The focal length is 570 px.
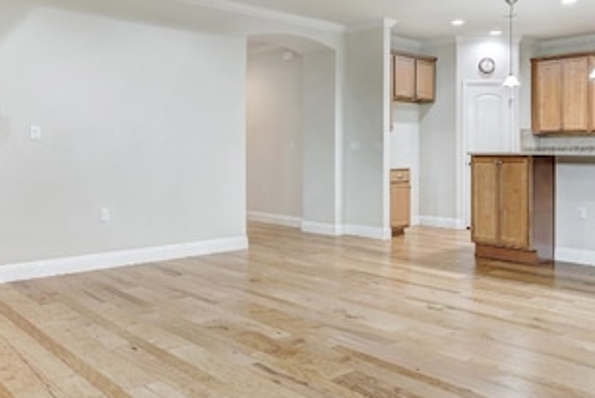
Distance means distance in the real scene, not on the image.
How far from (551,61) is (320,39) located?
10.9 ft

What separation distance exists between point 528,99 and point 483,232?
320 centimetres

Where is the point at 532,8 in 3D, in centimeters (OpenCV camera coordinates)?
(266, -215, 616)

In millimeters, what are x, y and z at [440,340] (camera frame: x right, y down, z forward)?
(833, 805, 3294)

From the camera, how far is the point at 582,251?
532cm

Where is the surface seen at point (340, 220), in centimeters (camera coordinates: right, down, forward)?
(58, 26, 749)

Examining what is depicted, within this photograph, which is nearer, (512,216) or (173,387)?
(173,387)

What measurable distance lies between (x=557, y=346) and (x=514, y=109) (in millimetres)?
5295

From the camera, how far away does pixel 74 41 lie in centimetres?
526

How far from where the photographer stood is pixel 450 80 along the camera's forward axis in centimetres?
801

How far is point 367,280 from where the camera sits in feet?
15.9

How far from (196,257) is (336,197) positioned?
220 cm

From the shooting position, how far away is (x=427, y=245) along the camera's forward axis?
21.8 feet

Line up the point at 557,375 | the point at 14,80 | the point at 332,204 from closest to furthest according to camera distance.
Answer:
the point at 557,375 → the point at 14,80 → the point at 332,204

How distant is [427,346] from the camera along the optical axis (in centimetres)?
320

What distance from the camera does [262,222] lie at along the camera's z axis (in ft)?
29.1

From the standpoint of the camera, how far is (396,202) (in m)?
7.34

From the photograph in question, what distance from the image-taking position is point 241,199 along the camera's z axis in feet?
21.3

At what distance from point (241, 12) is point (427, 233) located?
12.1 ft

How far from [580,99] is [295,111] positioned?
3978 mm

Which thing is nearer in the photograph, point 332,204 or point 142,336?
point 142,336

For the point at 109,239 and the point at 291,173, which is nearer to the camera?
the point at 109,239

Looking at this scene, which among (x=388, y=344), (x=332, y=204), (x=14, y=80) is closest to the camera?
(x=388, y=344)
